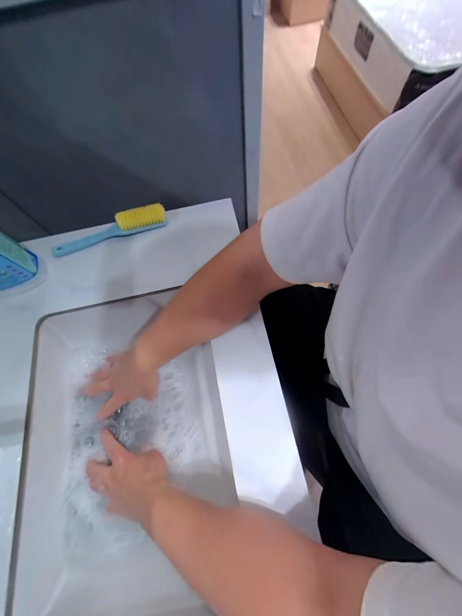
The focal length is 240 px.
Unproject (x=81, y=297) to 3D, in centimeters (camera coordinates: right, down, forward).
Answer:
(-27.1, -1.9, 44.5)

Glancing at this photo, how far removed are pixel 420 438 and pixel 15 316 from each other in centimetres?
61.7

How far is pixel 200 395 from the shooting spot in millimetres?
457

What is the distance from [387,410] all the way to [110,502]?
430 mm

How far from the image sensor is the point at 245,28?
355 mm

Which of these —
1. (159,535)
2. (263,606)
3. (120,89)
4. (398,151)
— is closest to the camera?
(398,151)

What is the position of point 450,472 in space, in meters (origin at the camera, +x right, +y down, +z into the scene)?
(0.184, 0.138, 0.206)

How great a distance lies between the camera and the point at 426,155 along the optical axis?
17.5 cm

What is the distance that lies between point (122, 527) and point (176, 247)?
1.555ft

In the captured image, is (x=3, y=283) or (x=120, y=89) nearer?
(x=3, y=283)

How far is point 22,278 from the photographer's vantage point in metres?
0.43

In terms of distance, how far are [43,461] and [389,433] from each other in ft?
1.67

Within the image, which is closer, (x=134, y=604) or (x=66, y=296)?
(x=134, y=604)

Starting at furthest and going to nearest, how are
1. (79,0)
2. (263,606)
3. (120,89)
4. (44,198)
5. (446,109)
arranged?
(44,198) > (120,89) > (79,0) > (263,606) > (446,109)

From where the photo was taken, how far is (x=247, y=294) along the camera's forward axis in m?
0.34

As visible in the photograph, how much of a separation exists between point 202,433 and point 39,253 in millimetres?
459

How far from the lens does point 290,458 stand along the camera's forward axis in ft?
1.09

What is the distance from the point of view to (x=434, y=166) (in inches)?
6.87

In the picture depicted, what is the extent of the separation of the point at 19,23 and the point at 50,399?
0.59m

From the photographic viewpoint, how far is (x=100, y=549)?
369 millimetres

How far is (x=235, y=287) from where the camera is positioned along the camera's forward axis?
0.33 metres

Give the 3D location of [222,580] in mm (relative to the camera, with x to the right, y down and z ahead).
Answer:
(-9, 275, 247)

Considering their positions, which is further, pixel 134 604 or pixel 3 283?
pixel 3 283
